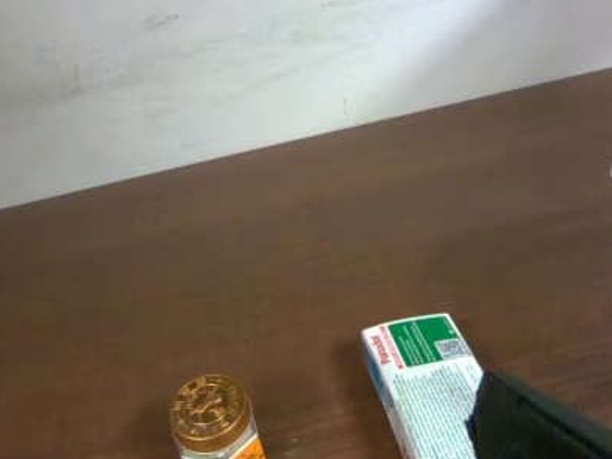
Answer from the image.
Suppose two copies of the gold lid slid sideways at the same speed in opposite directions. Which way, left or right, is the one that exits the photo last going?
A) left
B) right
B) right
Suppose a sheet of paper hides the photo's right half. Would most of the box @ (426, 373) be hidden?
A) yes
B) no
A) yes
